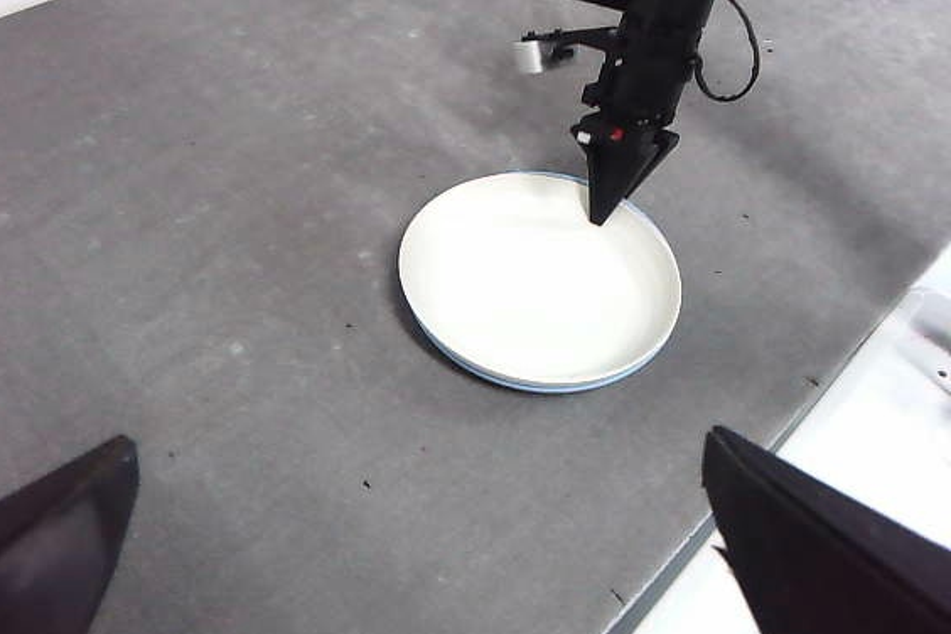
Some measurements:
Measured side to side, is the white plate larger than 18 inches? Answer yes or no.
No

